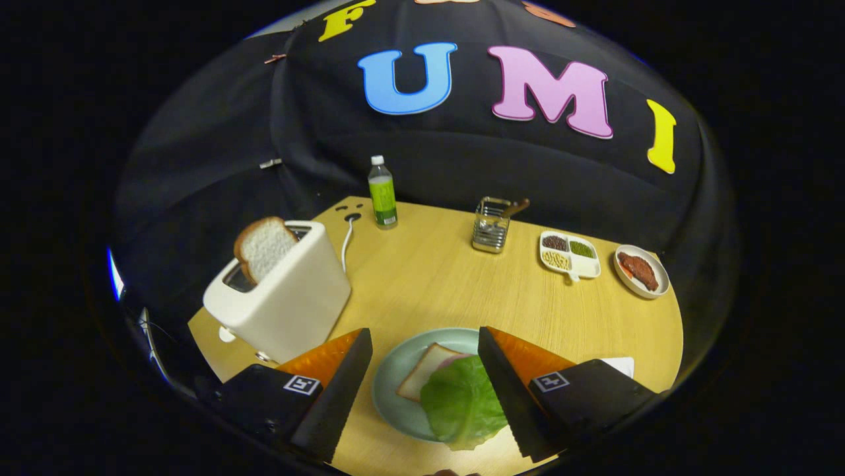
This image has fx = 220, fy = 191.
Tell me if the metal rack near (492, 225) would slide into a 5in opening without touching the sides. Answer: Yes.
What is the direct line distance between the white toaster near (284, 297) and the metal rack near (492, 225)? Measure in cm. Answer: Approximately 41.6cm.
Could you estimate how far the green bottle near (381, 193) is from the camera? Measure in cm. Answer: Approximately 52.4cm.
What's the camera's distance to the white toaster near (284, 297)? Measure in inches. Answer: Approximately 8.3in.
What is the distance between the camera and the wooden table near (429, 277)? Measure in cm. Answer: Approximately 43.0cm.
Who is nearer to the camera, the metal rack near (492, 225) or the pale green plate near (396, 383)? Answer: The pale green plate.
